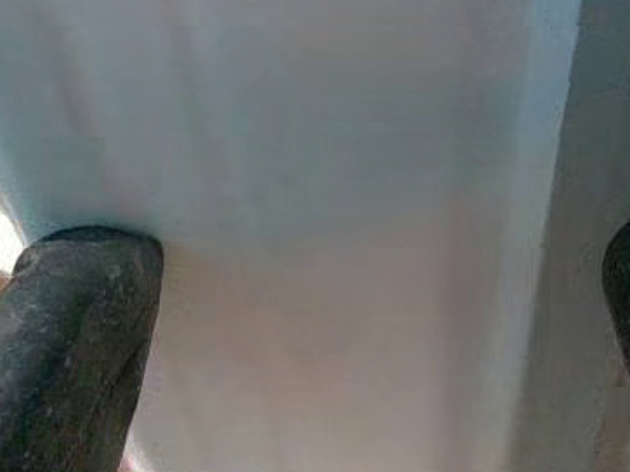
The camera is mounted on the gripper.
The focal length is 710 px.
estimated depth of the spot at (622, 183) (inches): 3.7
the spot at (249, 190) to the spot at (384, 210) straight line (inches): 0.8
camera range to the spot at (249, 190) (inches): 3.8
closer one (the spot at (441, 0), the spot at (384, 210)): spot at (441, 0)
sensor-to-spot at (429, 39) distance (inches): 3.2
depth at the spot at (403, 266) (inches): 4.2
